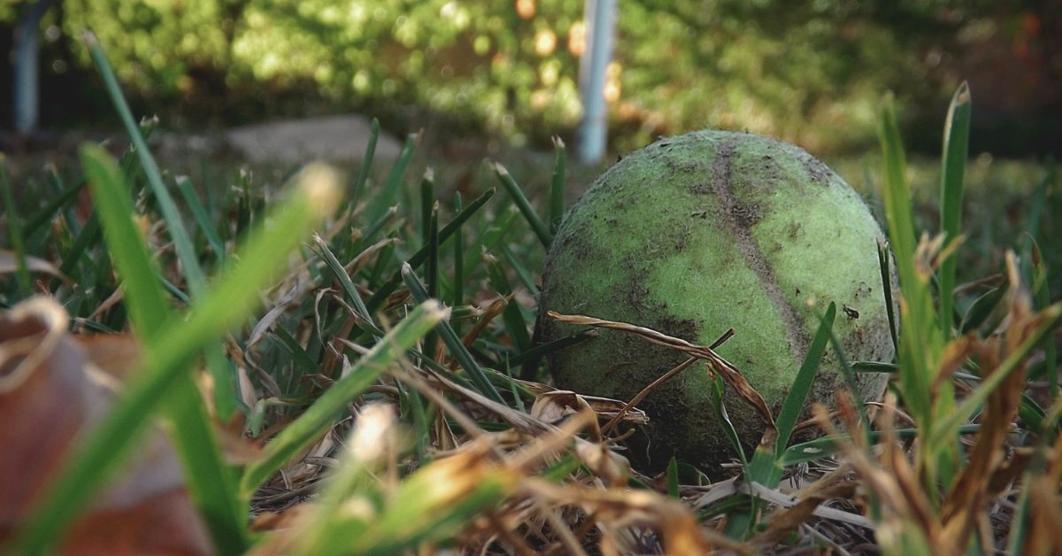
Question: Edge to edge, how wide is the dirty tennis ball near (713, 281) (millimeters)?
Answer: 70 millimeters

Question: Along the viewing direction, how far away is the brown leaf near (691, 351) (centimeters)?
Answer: 26.5 centimeters

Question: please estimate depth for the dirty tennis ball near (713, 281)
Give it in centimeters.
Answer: 27.9 centimeters

